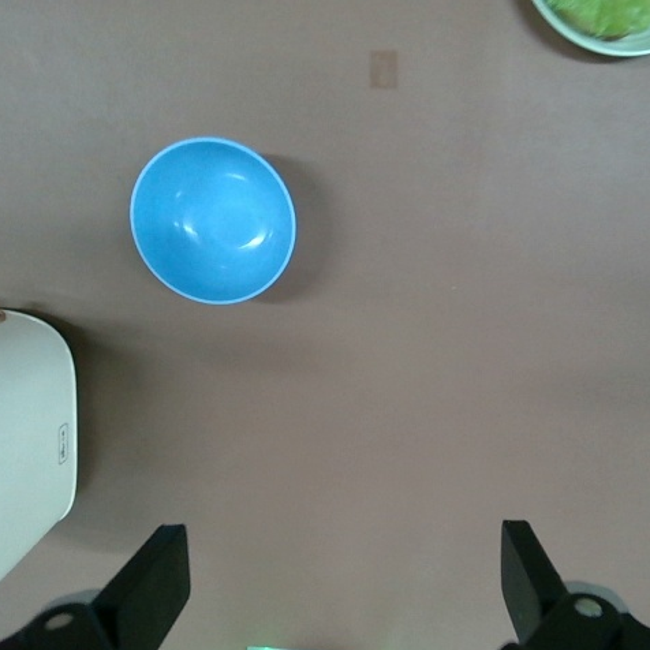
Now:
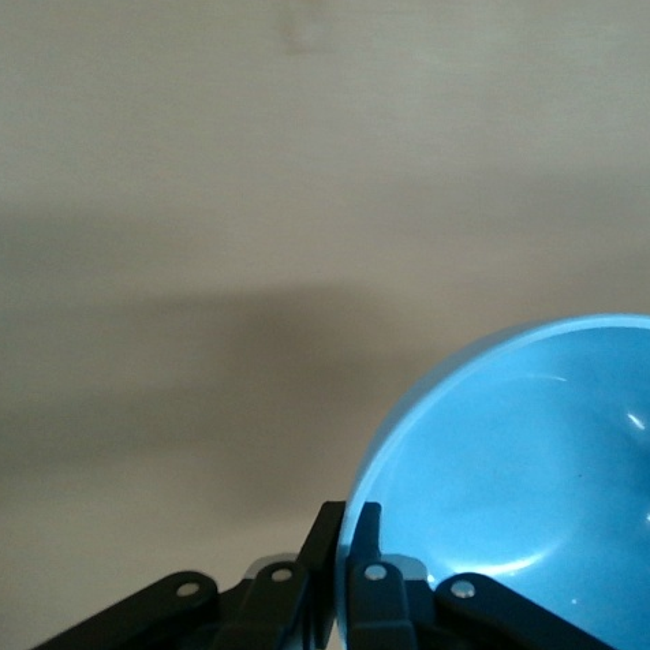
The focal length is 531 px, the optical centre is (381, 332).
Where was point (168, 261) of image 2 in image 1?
[292, 188]
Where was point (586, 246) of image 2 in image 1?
[543, 224]
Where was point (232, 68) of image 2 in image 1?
[344, 92]
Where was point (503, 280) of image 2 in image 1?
[484, 235]
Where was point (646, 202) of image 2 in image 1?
[589, 202]
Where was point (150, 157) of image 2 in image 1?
[294, 132]
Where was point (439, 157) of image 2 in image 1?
[451, 154]
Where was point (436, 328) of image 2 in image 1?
[437, 257]
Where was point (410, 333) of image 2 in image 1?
[420, 257]
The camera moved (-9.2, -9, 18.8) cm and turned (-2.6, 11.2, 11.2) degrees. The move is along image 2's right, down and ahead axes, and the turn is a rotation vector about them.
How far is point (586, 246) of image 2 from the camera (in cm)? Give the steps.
Match in image 1: (543, 224)
Lens distortion: small
Corrected for the turn = (543, 224) rotated by (2.6, -11.2, -11.2) degrees = (411, 184)
Disparity in x = 411 - 586 = -175 px
Pixels from centre = 411 - 381 = 30 px
Depth = (focal length · move right - pixels from centre · move ahead) / disparity = (531 · (-9.2) - 30 · 18.8) / (-175) = (-4885.2 - 564) / (-175) = -5449.2 / (-175) = 31.1 cm
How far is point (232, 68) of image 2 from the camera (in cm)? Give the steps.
Match in image 1: (344, 92)
Lens distortion: small
Corrected for the turn = (344, 92) rotated by (2.6, -11.2, -11.2) degrees = (183, 74)
Disparity in x = 183 - 232 = -49 px
Pixels from centre = 183 - 381 = -198 px
Depth = (focal length · move right - pixels from centre · move ahead) / disparity = (531 · (-9.2) - (-198) · 18.8) / (-49) = (-4885.2 - (-3722.4)) / (-49) = -1162.8 / (-49) = 23.7 cm
